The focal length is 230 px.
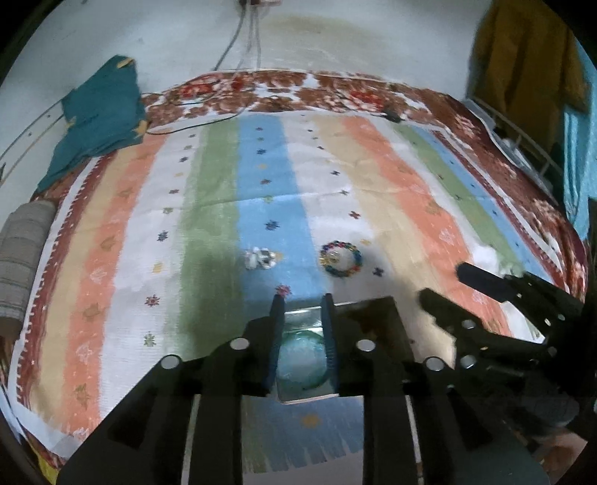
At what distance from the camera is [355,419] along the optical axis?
189 mm

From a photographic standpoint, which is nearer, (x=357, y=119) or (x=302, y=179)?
(x=302, y=179)

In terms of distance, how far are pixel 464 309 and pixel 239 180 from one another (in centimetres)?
42.2

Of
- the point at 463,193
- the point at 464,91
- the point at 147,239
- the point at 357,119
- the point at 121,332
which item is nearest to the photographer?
the point at 121,332

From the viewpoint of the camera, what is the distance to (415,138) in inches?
25.34

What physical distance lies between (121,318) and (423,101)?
125.6 centimetres

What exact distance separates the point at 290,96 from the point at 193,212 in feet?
1.993

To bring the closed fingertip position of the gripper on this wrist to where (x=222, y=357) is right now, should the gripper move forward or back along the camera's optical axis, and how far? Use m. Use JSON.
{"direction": "back", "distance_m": 0.058}

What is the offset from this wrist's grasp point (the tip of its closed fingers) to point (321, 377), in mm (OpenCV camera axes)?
(22, 115, 100)

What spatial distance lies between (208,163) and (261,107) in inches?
13.83

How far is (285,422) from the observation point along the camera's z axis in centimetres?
18.8

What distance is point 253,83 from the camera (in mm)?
729

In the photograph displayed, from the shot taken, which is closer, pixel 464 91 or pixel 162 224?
pixel 162 224

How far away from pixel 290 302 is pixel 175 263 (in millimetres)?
180

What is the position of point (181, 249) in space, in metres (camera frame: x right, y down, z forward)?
(-0.186, 0.005, 0.318)

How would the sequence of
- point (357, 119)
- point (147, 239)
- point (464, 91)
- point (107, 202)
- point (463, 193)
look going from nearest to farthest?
point (147, 239)
point (107, 202)
point (463, 193)
point (357, 119)
point (464, 91)

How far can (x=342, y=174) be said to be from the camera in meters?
0.454

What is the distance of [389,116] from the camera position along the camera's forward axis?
71.0 centimetres

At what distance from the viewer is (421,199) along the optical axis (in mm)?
438

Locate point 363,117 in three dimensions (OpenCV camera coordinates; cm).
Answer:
(20.8, -43.9, 67.5)

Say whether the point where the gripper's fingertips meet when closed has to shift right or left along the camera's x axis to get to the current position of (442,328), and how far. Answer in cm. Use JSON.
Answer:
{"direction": "right", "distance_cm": 8.5}

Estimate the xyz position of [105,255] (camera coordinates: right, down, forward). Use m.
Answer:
(-0.346, 0.016, 0.292)

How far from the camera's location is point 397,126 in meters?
0.675

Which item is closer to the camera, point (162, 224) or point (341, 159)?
point (162, 224)

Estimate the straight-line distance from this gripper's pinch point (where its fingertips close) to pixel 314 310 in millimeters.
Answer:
103

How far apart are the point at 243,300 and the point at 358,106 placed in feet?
2.596

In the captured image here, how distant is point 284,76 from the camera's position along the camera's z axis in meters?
0.740
